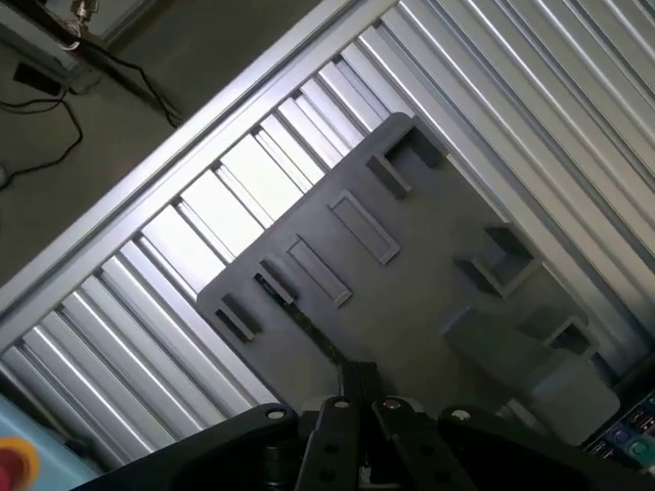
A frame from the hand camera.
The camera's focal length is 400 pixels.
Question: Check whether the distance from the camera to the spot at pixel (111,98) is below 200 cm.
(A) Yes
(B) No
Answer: A

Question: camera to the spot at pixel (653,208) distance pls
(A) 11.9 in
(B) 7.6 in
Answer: A

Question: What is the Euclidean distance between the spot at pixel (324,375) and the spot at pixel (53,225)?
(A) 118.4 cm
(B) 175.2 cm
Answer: A

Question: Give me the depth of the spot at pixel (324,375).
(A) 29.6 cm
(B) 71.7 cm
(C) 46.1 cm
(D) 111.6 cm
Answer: A

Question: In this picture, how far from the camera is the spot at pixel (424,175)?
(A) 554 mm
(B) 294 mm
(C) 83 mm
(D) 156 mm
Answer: B

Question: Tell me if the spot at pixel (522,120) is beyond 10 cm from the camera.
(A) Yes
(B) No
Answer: A

